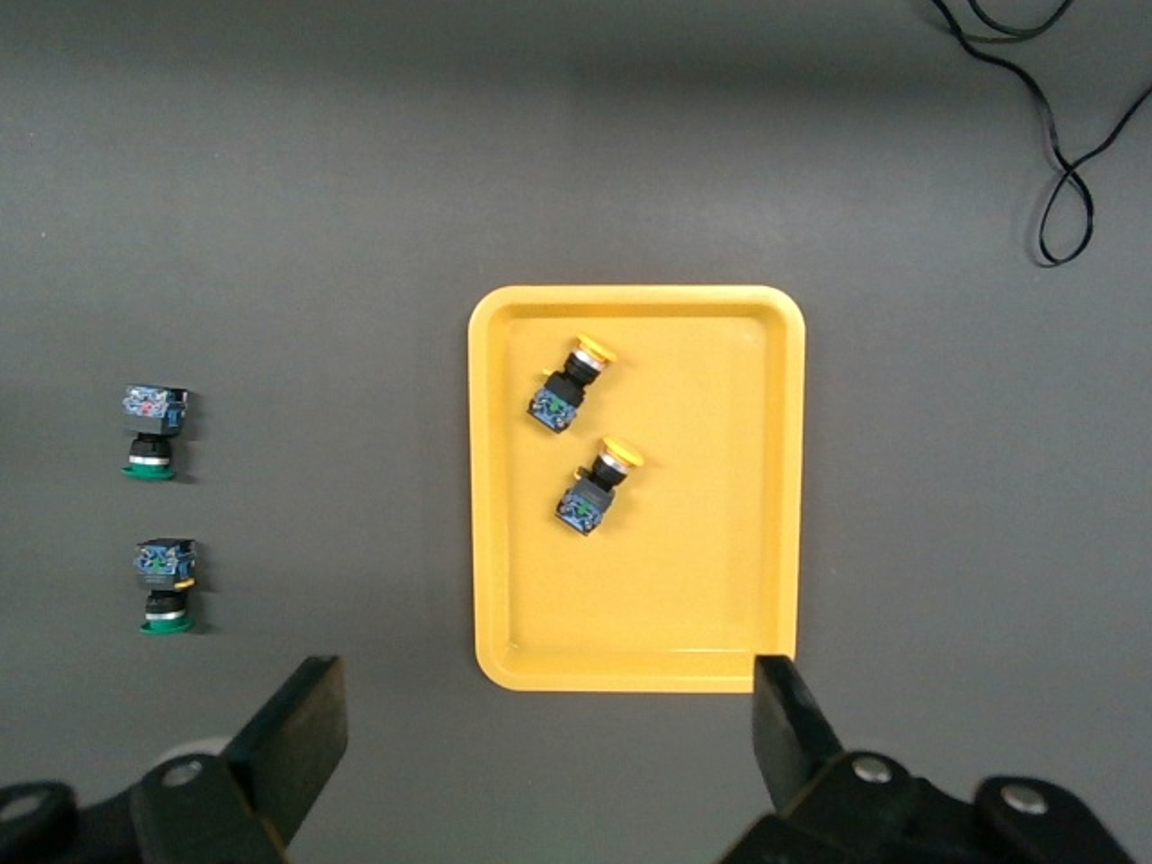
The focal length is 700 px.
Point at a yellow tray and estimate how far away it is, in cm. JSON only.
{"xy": [666, 602], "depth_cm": 60.2}
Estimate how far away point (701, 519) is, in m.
0.593
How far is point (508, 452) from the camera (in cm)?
59.2
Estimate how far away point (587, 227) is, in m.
0.572
